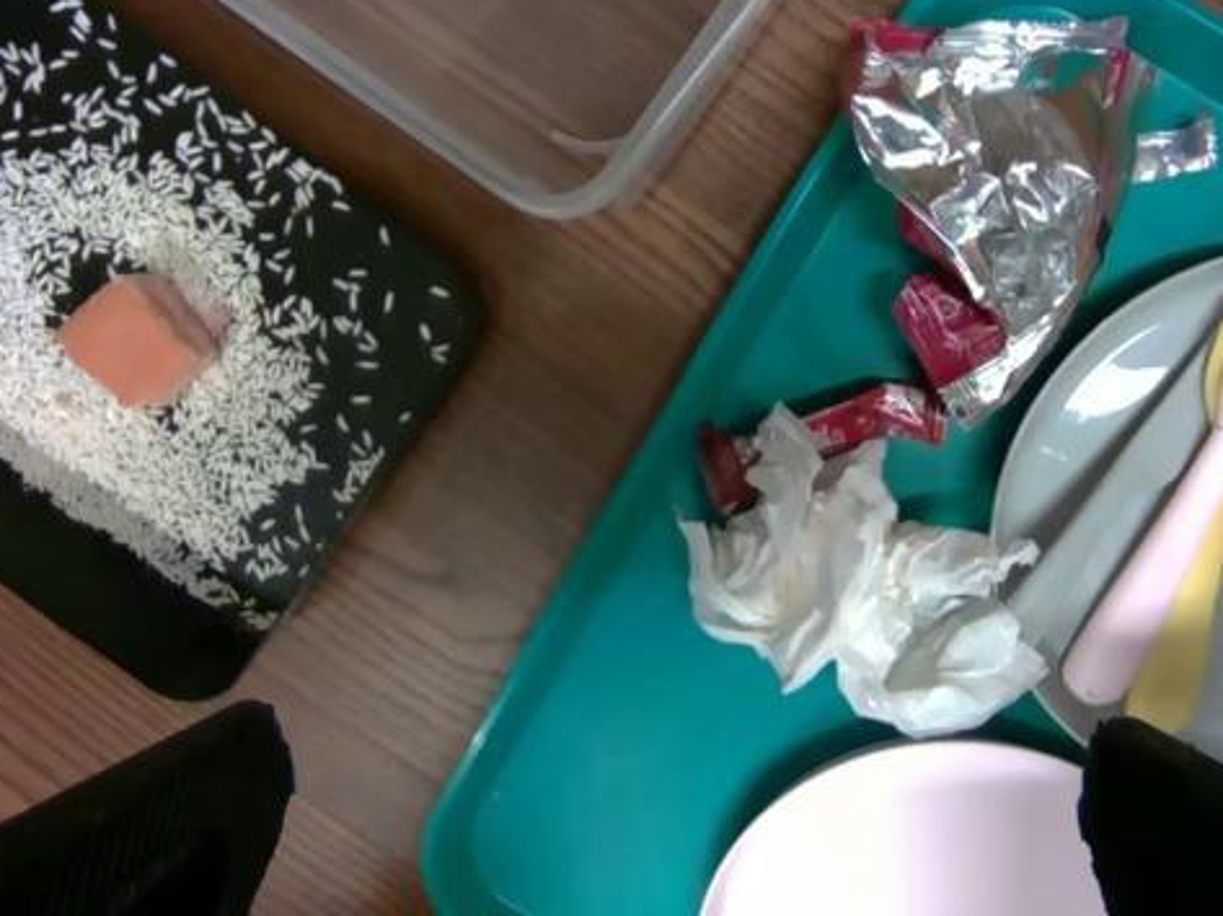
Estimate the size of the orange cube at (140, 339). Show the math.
True size ≈ 4.0 cm
Edges: (98, 382), (182, 298)
Apparent size = √((182 − 98)² + (382 − 298)²) = 119 px
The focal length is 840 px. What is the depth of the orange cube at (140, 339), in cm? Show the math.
Depth = focal length × true size / apparent size = 840 × 4.0 / 119 = 28.2 cm
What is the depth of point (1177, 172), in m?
0.264
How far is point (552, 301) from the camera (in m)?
0.296
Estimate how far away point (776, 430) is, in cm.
25.1
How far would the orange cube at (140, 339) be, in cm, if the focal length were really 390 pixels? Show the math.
Depth = focal length × true size / apparent size = 390 × 4.0 / 119 = 13.1 cm
